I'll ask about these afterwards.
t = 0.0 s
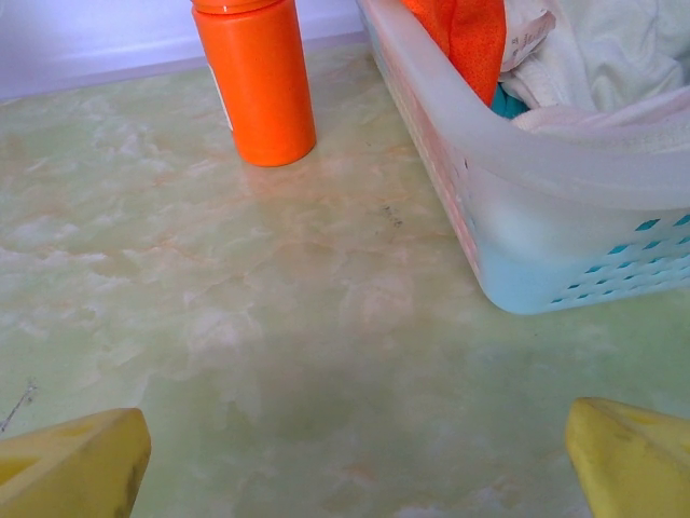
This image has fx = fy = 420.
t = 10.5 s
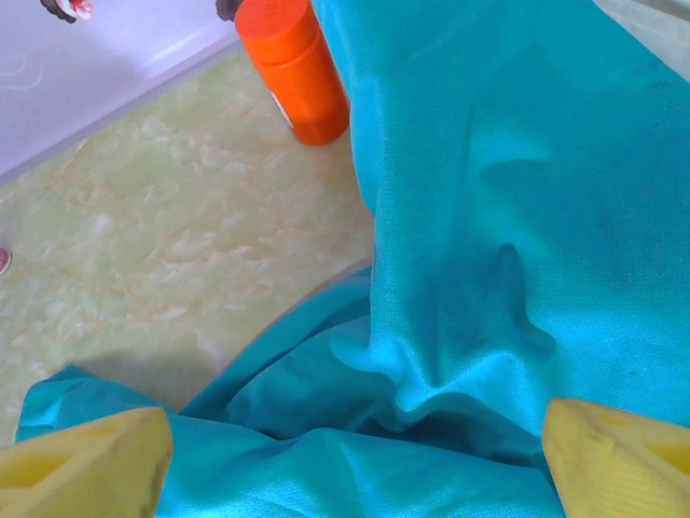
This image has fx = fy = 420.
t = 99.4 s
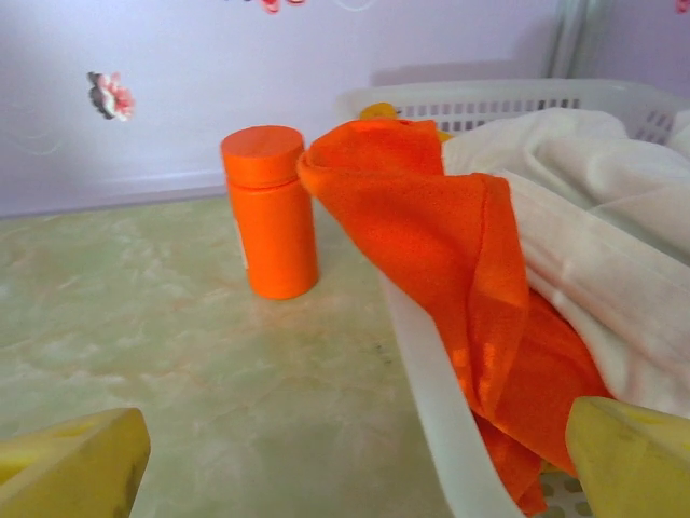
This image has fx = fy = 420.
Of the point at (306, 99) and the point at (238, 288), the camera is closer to the point at (238, 288).
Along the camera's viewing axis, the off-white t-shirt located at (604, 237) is seventeen centimetres out.
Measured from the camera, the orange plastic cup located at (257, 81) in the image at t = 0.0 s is twenty-two centimetres away.
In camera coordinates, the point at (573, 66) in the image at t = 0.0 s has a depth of sixteen centimetres.
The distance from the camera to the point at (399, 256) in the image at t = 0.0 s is twenty-one centimetres.
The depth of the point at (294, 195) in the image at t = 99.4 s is twenty-six centimetres.
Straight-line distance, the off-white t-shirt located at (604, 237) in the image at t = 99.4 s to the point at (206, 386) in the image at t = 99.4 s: twenty-two centimetres.
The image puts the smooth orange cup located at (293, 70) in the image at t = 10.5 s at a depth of twenty-eight centimetres.
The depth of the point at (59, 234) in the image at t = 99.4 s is thirty-eight centimetres.
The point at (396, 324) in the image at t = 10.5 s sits seventeen centimetres from the camera.
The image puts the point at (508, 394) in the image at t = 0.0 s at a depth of sixteen centimetres.
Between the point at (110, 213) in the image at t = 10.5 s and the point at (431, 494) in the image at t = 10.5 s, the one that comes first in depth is the point at (431, 494) in the image at t = 10.5 s.
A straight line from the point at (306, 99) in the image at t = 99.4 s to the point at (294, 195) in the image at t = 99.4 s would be twenty centimetres long.
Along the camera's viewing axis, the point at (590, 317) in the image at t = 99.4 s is eighteen centimetres out.
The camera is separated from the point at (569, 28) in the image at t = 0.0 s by sixteen centimetres.
